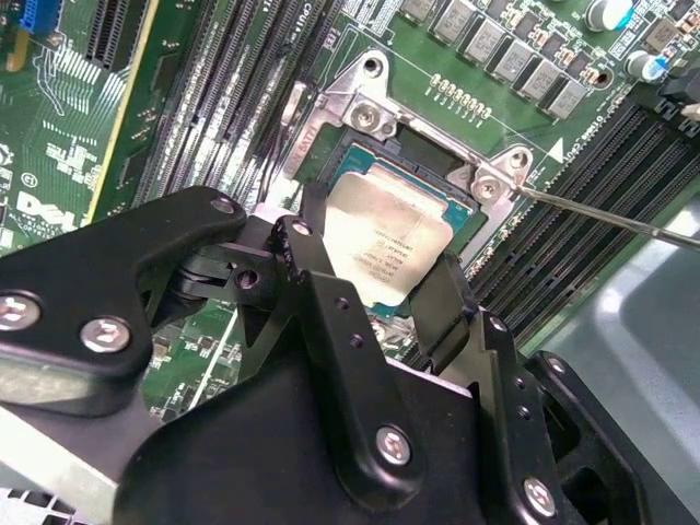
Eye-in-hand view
the spot at pixel 546,456 further than 7 in from cam
Reply YES or NO.
Answer:
NO
What's the camera depth reading for the open socket at 334,114, in inches?
Answer:
5.3 in
Camera distance of the cpu at 383,246, in inches?
Answer:
5.7 in
